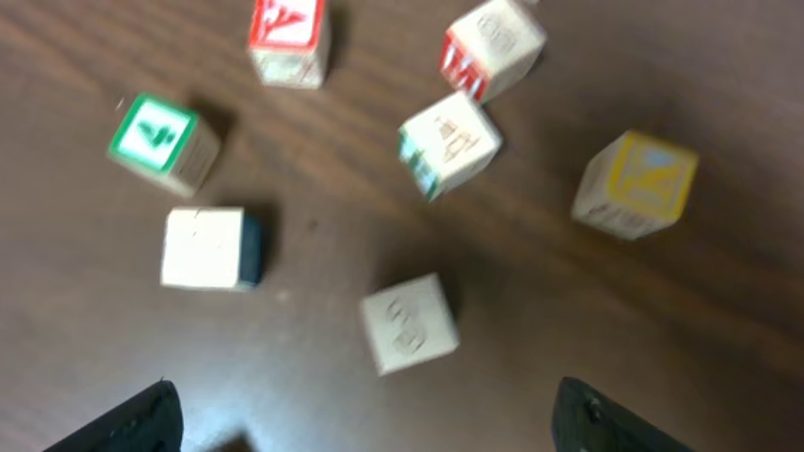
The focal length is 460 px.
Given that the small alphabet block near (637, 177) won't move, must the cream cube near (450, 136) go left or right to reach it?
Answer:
right
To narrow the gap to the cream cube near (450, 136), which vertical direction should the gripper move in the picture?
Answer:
up
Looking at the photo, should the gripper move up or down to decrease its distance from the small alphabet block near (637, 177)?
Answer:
up
